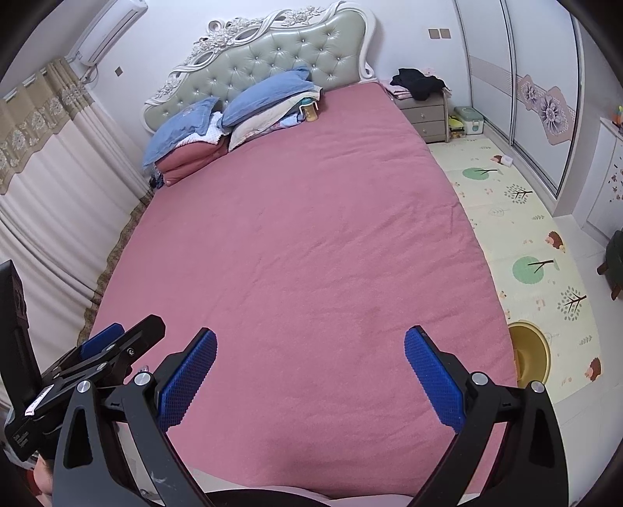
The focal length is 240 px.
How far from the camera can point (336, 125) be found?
3.578ft

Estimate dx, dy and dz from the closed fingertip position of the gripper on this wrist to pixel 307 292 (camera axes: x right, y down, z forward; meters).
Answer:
(-0.011, 0.040, 0.472)

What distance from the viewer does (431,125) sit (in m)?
1.396

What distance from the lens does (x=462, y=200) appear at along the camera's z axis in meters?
1.161

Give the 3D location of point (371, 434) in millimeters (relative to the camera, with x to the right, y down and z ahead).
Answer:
(115, 327, 359)

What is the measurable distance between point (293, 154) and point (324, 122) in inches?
12.90

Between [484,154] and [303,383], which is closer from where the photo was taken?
[303,383]

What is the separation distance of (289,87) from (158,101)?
1.316 m

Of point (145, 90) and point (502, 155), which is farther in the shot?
point (145, 90)

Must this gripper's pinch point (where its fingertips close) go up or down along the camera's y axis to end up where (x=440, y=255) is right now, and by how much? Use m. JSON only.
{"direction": "up", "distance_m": 0.054}

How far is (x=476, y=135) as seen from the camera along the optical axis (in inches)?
56.20

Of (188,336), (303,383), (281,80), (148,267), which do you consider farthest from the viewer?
(281,80)

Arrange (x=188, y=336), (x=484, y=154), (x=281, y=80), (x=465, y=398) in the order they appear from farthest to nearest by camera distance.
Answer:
(x=484, y=154)
(x=281, y=80)
(x=188, y=336)
(x=465, y=398)

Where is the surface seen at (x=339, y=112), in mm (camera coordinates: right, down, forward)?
(166, -874, 1188)

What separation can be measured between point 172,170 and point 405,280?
69.49 inches

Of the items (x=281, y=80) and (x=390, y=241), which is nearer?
(x=390, y=241)

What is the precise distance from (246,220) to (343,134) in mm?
612

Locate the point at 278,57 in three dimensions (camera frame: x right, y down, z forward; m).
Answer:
(-0.231, -1.468, 1.234)

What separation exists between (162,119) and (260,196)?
166.5 centimetres

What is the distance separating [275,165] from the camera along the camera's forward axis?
41.27 inches

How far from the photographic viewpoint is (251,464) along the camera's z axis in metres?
0.384

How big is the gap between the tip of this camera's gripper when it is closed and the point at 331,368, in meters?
0.391

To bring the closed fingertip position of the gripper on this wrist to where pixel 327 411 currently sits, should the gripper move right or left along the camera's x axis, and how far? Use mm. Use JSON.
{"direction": "right", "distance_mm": 32}

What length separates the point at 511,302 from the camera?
785mm

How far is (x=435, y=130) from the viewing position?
1.426 metres

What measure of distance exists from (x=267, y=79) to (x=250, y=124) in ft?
1.139

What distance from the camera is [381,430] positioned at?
35.7 cm
